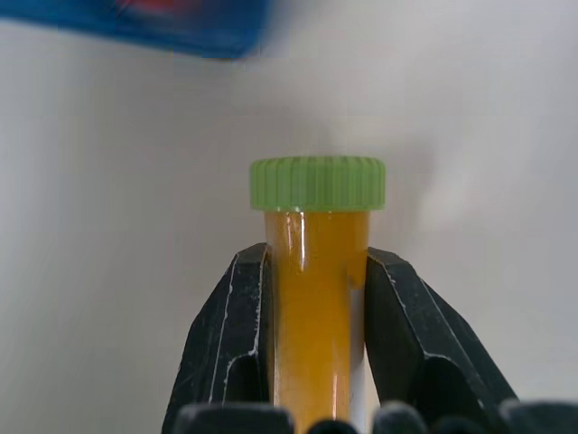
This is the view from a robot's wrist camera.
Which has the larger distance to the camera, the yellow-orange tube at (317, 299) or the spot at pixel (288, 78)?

the spot at pixel (288, 78)

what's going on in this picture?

a black gripper is holding an orange tube with a green cap over a pale surface, with part of something blue at the top left.

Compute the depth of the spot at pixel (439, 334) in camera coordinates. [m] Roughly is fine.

approx. 0.06 m

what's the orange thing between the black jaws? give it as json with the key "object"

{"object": "tube"}

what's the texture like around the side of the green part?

it has vertical ridges running all the way along its side.

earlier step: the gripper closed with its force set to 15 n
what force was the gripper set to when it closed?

it was set to 15 n.

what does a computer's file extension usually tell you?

the type of file

